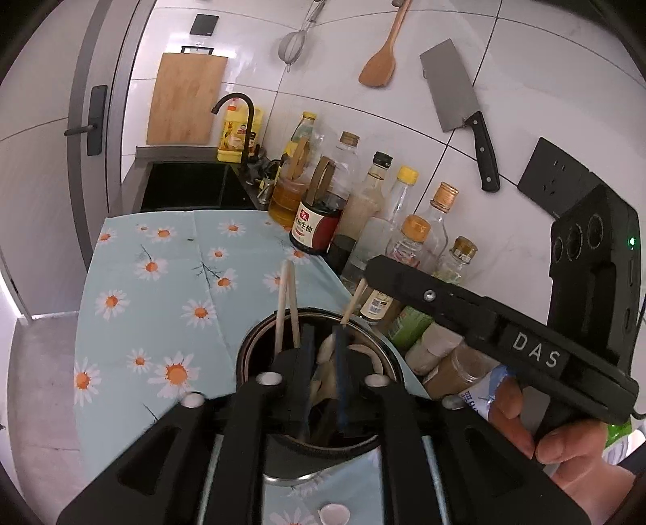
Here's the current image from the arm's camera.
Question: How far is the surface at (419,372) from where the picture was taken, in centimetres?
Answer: 34.3 centimetres

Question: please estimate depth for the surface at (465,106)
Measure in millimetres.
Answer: 277 millimetres

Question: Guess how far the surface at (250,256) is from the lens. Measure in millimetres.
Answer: 460 millimetres

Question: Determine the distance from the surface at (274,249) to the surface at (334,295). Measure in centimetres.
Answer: 15.7 centimetres

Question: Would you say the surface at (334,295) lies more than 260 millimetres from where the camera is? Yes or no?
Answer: yes

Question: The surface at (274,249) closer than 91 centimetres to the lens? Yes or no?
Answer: yes

